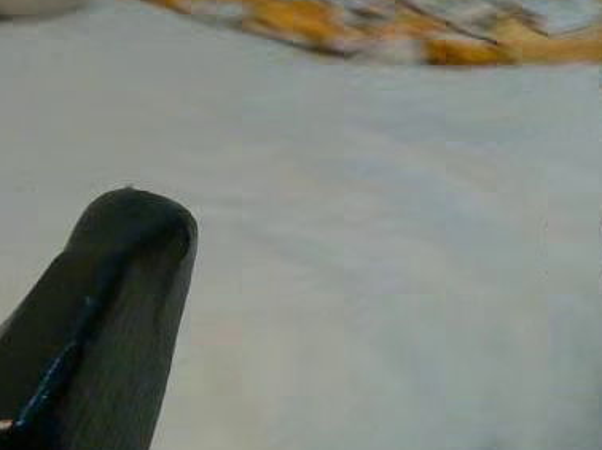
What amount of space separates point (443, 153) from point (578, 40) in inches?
12.87

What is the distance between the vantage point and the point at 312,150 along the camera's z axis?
0.587 meters

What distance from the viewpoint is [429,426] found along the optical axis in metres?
0.332

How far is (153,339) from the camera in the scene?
0.296ft

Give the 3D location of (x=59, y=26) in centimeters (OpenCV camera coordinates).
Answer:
(-35.6, -29.5, 96.8)

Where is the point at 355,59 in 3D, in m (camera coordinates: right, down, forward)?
(0.069, -0.208, 0.803)

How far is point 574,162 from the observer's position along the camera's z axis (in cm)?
54.3

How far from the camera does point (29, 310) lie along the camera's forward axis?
0.071 metres

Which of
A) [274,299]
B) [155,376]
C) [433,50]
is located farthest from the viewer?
[433,50]

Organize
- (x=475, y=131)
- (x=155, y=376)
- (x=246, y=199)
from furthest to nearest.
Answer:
(x=475, y=131) > (x=246, y=199) > (x=155, y=376)

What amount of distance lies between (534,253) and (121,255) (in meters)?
0.404

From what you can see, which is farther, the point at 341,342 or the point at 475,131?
the point at 475,131

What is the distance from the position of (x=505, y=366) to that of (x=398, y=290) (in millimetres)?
80

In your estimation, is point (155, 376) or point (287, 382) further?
point (287, 382)

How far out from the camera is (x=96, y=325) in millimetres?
69

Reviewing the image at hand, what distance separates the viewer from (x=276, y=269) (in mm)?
436

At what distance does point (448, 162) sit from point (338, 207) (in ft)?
0.388

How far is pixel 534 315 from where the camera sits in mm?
393

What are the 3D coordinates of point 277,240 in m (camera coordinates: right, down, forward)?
(-0.016, 0.011, 0.464)

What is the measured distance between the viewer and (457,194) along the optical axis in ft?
1.668

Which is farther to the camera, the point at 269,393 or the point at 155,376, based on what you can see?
the point at 269,393

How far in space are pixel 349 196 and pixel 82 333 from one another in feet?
1.480

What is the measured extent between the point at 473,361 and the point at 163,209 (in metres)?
0.302
